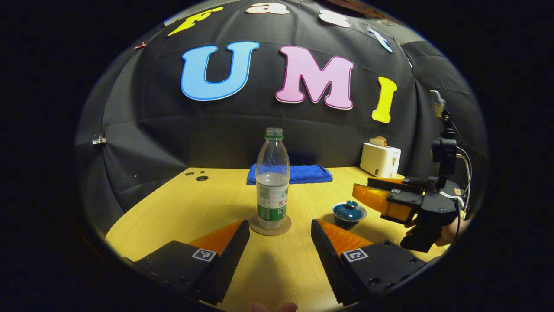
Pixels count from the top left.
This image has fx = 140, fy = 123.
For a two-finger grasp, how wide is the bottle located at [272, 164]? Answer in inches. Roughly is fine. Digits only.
2
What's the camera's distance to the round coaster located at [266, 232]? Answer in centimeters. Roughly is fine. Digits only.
25
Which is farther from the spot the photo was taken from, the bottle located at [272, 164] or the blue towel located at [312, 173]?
blue towel
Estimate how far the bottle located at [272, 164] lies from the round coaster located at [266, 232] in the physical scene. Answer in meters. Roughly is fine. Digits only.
0.17
